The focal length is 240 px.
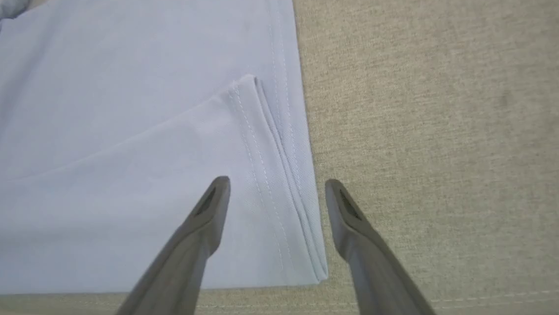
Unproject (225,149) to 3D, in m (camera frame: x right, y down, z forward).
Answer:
(-0.033, -0.004, 0.147)

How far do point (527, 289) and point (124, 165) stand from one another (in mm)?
234

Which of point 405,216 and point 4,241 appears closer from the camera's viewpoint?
point 405,216

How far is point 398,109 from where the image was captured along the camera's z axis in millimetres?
132

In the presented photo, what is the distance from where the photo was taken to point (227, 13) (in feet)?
0.536

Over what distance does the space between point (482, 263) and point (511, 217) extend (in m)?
0.025

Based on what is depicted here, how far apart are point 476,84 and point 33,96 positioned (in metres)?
0.330

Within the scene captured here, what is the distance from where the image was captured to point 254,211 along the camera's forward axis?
142 millimetres

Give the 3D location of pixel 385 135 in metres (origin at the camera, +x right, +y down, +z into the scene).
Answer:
(0.056, -0.012, 0.132)

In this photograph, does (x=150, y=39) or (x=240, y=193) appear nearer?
(x=240, y=193)

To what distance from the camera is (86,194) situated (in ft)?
0.555

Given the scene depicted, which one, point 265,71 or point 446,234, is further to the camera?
point 265,71

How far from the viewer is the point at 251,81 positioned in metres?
0.144

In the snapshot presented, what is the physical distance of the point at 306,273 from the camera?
0.442 ft

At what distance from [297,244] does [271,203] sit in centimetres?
2.7

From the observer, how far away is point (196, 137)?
15.1cm

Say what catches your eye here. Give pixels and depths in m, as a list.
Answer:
- doubled hem (293,197): 0.138 m

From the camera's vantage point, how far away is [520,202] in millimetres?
116
